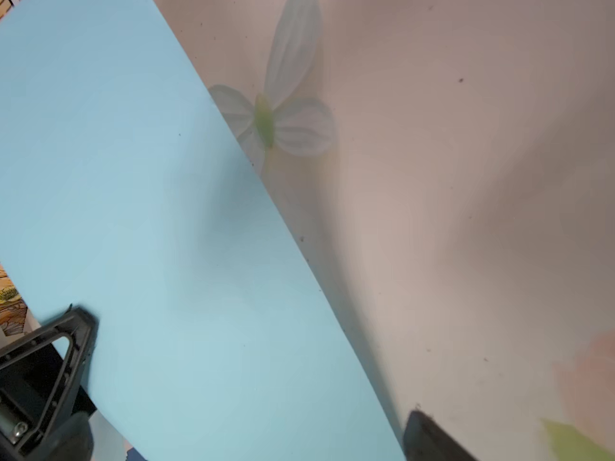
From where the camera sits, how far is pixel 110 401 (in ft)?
0.562

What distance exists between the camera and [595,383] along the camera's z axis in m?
0.129

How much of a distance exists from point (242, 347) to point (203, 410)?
45mm

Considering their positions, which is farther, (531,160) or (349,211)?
(349,211)

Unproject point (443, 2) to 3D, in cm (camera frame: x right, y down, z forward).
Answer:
(5.3, -8.7, 14.8)

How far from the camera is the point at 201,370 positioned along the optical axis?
166 mm

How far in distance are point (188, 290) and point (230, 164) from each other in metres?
0.064

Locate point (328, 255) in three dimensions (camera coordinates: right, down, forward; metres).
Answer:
(0.010, 0.013, 0.185)

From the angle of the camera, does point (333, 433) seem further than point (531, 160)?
Yes

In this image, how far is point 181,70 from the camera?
0.140 m

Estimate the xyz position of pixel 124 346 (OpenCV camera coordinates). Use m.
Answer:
(-0.105, 0.062, 0.165)

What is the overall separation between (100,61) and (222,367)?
0.156 m

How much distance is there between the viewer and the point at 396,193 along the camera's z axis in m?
0.163

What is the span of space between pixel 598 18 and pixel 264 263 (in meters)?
0.141

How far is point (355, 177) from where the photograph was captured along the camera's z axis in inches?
6.83

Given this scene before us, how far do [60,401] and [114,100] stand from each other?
0.156 meters

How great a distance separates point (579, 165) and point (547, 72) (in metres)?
0.032

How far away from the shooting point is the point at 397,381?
16.7 centimetres

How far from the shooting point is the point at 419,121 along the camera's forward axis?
6.13 inches

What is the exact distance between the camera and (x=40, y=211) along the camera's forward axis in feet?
0.495

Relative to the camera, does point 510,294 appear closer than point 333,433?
Yes
